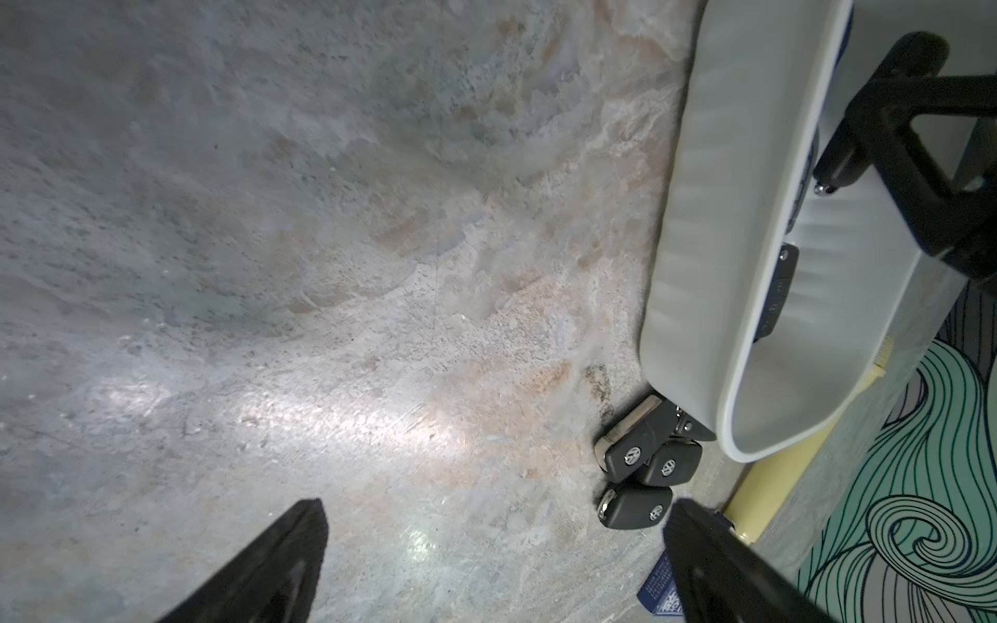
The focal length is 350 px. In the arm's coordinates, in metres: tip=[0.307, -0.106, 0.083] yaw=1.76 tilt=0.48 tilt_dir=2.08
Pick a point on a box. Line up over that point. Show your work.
Box: pixel (717, 216)
Spot straight below the gripper: (419, 385)
Gap right in the picture ≈ 0.133 m
Gap up in the picture ≈ 0.068 m
Picture right, in the arm's axes = (cos(yaw), sin(yaw)) = (cos(1.76), sin(1.76)) = (-0.188, 0.982)
Picture up, in the arm's axes = (-sin(yaw), cos(yaw)) = (-0.982, -0.188)
Move = gap right * picture right + gap up * picture up = 0.133 * (-0.188, 0.982) + 0.068 * (-0.982, -0.188) = (-0.092, 0.118) m
New position = tip + move = (0.307, -0.106) + (-0.092, 0.118) = (0.215, 0.012) m
Length of the move = sqrt((-0.092)^2 + 0.118^2) = 0.150 m
Lined up already (within 0.02 m)? 0.150 >= 0.02, so no
